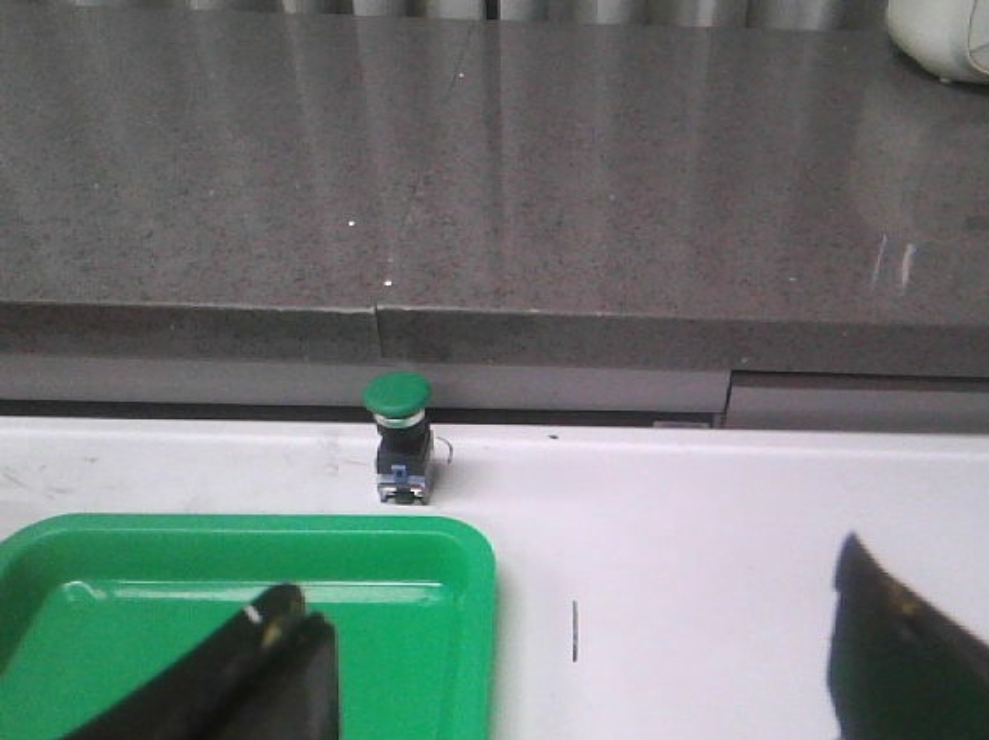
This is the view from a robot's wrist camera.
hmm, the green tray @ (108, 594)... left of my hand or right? left
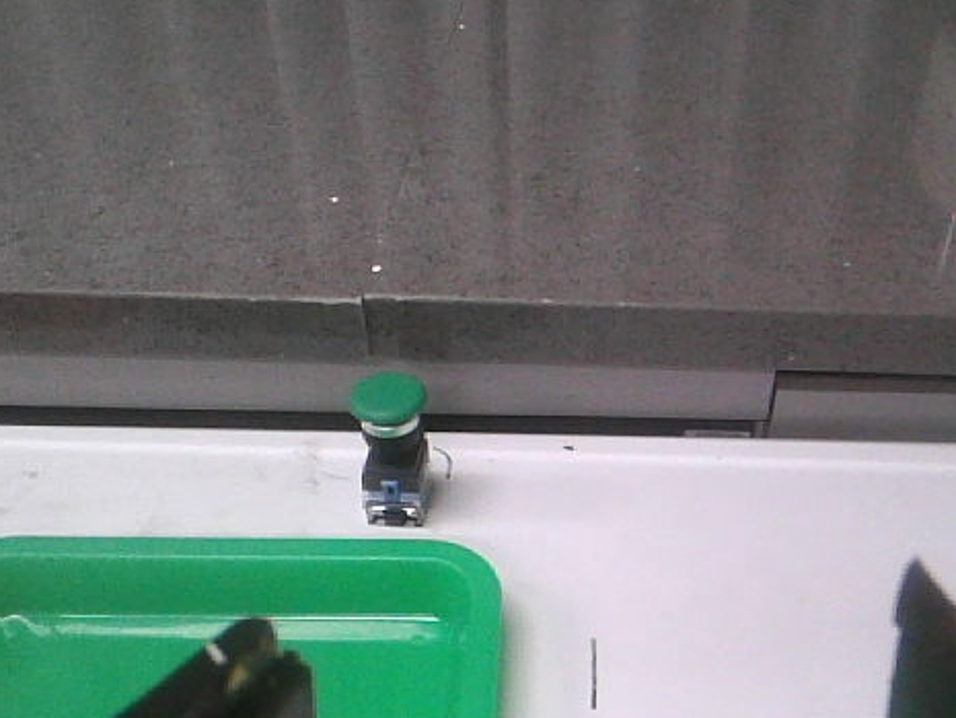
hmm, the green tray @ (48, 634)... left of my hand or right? left
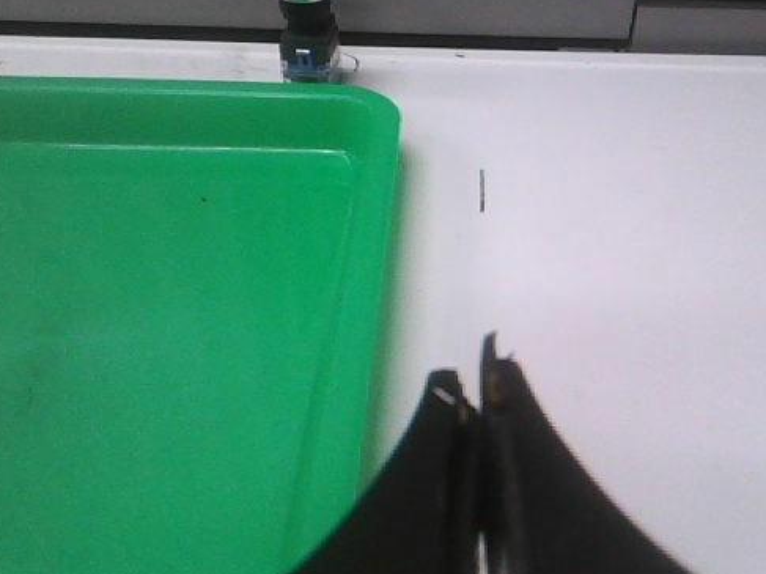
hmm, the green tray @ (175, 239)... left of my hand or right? left
